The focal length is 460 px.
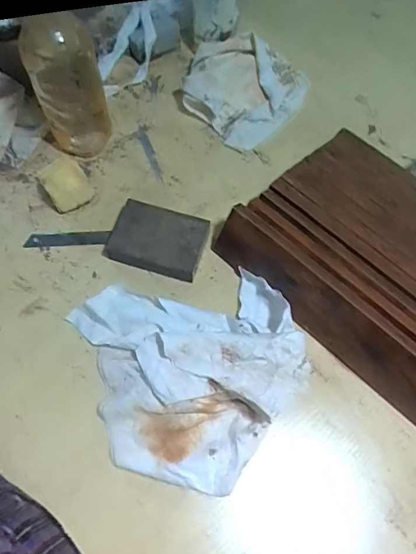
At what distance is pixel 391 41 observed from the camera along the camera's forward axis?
0.661 metres

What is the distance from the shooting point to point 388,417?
452mm

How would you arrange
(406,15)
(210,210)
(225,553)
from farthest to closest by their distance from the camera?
(406,15) > (210,210) > (225,553)

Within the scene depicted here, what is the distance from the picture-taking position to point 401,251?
17.96 inches

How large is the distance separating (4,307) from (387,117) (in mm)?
537

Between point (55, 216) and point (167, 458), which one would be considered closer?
point (167, 458)

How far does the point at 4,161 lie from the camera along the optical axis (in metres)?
0.560

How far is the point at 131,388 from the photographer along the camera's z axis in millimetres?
438

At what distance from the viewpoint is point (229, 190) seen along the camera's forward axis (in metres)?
0.559

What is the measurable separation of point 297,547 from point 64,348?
28.7 centimetres

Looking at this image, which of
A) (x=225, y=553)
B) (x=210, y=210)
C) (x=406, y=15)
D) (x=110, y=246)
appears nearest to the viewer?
(x=225, y=553)

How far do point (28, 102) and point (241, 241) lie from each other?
0.324 meters

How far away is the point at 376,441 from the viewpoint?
1.437 ft

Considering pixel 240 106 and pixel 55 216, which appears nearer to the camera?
pixel 55 216

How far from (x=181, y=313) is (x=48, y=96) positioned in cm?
27.3

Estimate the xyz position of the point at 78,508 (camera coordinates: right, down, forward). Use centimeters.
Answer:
(-11.4, 20.4, 39.8)

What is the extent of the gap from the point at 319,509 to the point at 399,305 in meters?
0.206

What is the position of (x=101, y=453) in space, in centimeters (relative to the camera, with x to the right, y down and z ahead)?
(-9.8, 16.3, 41.9)

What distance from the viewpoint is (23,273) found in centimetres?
49.5

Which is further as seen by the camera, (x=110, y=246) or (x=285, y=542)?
(x=110, y=246)

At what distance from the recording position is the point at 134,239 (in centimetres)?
49.7

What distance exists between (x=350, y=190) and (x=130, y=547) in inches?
15.79

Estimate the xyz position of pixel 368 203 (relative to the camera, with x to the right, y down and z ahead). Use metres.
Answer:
(0.168, -0.077, 0.477)
